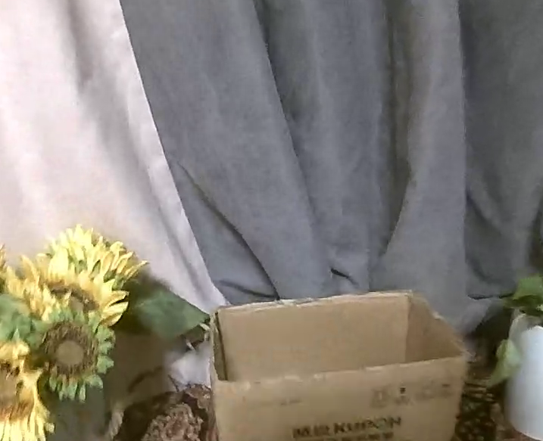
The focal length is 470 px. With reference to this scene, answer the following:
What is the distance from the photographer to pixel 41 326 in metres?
0.31

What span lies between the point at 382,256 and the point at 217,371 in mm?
234

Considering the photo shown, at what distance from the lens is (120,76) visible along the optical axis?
49.3cm

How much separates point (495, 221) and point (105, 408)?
50.4cm

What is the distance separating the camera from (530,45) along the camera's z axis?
429 millimetres

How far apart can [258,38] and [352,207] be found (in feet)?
0.68

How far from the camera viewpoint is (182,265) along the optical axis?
20.84 inches

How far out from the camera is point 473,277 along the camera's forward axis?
62.3 cm

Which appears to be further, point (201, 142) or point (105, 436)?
point (201, 142)

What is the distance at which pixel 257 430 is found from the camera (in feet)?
1.23

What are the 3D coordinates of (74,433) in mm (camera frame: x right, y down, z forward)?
(-180, 186, 360)

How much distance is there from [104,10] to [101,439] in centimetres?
45.4

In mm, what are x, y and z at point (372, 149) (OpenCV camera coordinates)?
(111, -81, 501)

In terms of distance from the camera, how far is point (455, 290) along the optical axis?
0.53 metres

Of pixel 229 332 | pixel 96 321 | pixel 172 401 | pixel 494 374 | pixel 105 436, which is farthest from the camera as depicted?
pixel 172 401

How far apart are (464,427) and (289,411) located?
25.4 cm

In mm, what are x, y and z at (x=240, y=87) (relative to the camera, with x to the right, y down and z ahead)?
(-28, -129, 433)

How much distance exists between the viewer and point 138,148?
51.2 centimetres

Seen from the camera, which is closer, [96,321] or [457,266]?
[96,321]

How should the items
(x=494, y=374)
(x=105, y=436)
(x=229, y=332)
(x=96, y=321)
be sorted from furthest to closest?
(x=229, y=332) → (x=494, y=374) → (x=105, y=436) → (x=96, y=321)

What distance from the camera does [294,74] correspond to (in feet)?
1.49

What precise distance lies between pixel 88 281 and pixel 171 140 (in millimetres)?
204

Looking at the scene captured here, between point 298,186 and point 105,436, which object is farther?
point 298,186
